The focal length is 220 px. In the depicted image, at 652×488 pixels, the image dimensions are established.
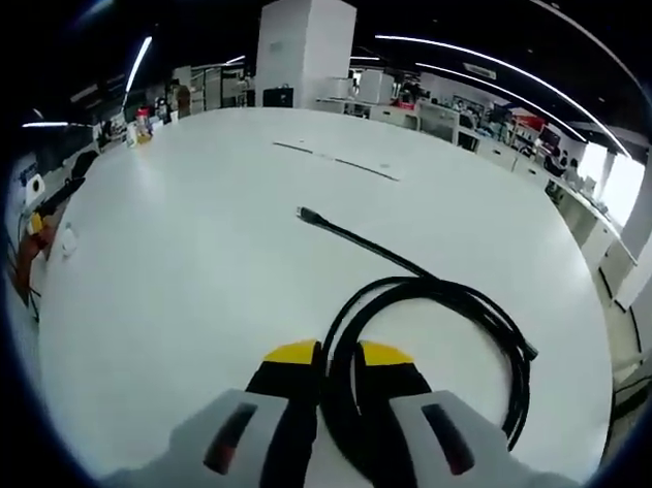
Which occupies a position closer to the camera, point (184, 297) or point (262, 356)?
point (262, 356)

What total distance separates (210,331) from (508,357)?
22.0 centimetres

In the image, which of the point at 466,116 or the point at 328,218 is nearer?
the point at 328,218

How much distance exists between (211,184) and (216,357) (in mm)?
262

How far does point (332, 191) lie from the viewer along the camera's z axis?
27.4 centimetres

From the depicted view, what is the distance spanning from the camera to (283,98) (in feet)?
7.741

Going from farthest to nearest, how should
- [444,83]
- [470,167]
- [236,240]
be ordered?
[444,83], [470,167], [236,240]

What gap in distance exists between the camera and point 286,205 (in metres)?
0.243

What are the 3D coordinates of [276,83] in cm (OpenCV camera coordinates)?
(-75.1, -233.3, 246.1)

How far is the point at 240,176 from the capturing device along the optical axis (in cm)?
30.6

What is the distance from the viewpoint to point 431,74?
4.703 m

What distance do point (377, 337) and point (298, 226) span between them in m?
0.130

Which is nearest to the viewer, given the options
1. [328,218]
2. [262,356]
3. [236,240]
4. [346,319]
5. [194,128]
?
[262,356]

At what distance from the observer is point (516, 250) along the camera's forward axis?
20.5 centimetres

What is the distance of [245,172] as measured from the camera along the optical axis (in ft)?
1.047

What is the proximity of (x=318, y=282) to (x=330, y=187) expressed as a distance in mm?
159

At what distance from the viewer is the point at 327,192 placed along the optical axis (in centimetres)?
27.1

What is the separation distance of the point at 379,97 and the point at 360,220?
2.407m

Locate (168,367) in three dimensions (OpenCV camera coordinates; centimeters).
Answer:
(-10.5, 8.0, 9.7)

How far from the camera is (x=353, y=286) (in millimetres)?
161

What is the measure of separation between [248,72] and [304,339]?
403.2 cm

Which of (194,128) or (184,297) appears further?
(194,128)

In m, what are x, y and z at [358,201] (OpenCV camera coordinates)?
(0.038, -0.051, 0.258)
